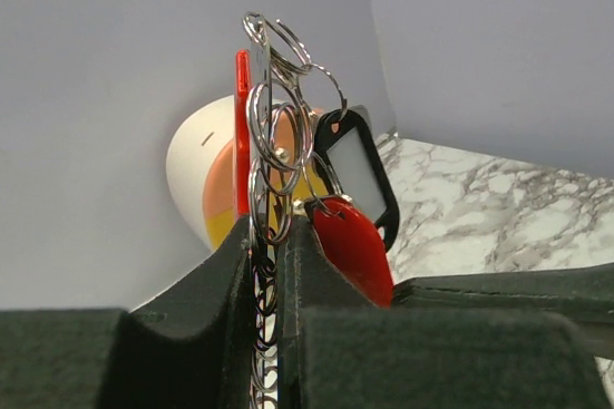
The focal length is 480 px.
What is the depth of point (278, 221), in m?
0.126
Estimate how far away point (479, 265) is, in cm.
62.4
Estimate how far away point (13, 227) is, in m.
0.600
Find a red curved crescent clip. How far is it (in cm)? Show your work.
Pixel: (352, 243)
Endpoints: (310, 201), (392, 283)
Span in pixels = √((392 - 310)² + (283 - 201)²) = 116 px
Real span ≈ 3.0 cm
Distance = focal length · real span / span in pixels = 480 · 3.0 / 116 = 12.4 cm
